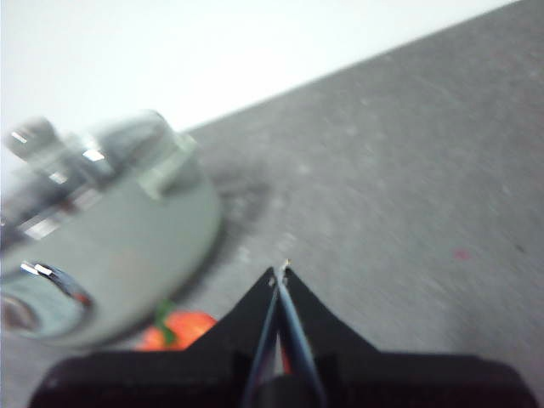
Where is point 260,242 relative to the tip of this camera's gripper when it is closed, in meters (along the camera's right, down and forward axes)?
(-0.019, 0.016, 0.266)

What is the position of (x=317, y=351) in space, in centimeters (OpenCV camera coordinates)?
(0.8, 3.0, 7.8)

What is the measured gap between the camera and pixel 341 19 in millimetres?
675

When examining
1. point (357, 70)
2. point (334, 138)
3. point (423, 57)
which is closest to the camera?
point (334, 138)

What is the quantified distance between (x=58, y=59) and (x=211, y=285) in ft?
2.28

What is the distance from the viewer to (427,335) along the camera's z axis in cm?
24.0

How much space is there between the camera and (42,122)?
0.36m

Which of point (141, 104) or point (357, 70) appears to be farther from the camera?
point (141, 104)

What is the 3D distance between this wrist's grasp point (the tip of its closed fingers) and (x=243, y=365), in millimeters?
67

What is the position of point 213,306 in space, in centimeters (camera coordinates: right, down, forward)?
(-6.0, 9.6, 35.3)

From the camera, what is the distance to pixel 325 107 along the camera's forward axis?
620 mm

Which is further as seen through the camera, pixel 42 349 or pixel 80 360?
pixel 42 349

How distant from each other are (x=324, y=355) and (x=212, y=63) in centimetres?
76.6

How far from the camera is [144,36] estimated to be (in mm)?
748

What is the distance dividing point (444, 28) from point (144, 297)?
0.64 meters

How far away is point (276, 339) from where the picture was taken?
0.12 m

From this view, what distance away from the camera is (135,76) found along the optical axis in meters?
0.80

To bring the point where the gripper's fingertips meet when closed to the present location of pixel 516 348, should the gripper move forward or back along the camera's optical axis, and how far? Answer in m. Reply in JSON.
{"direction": "forward", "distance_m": 0.078}

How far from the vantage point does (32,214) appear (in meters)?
0.46

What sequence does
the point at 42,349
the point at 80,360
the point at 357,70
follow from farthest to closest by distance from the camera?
the point at 357,70 → the point at 42,349 → the point at 80,360

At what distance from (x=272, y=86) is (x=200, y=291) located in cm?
51.3

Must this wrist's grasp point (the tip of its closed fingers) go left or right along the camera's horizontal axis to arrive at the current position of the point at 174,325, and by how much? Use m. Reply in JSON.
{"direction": "left", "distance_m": 0.073}

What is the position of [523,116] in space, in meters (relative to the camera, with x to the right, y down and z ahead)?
(0.235, -0.083, 0.370)

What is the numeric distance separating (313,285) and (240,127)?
18.58 inches

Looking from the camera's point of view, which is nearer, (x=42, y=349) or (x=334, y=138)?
(x=42, y=349)

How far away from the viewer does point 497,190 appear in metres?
0.31

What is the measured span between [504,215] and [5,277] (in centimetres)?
39.2
